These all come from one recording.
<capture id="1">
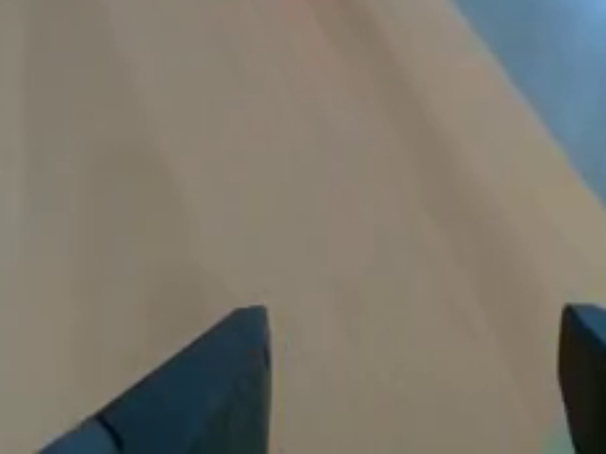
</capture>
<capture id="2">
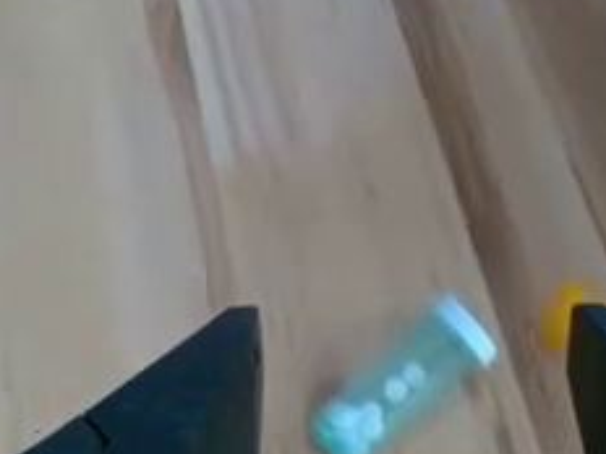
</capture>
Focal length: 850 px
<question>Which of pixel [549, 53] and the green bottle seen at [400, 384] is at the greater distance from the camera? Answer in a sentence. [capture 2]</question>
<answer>Out of pixel [549, 53] and the green bottle seen at [400, 384], the one further from the camera is pixel [549, 53].</answer>
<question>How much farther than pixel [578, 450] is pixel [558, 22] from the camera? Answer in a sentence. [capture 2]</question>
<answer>Subtracting the depth of pixel [578, 450] from that of pixel [558, 22] gives 0.059 metres.</answer>
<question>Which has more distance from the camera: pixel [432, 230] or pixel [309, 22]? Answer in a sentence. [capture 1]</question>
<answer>Of pixel [309, 22] and pixel [432, 230], the camera is farther from pixel [309, 22].</answer>
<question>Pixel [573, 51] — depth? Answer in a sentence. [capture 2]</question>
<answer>The depth of pixel [573, 51] is 0.326 metres.</answer>
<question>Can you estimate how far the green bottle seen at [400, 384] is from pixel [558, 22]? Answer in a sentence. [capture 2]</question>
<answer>Pixel [558, 22] and the green bottle seen at [400, 384] sit about 0.160 metres from each other.</answer>
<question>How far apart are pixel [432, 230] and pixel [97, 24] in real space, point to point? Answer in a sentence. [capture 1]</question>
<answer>Measured point to point, pixel [432, 230] and pixel [97, 24] are 0.126 metres apart.</answer>
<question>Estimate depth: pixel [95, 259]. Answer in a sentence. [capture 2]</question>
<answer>Pixel [95, 259] has a depth from the camera of 0.327 metres.</answer>
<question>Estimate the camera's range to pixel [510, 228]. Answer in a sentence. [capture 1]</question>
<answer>The camera depth at pixel [510, 228] is 0.233 metres.</answer>
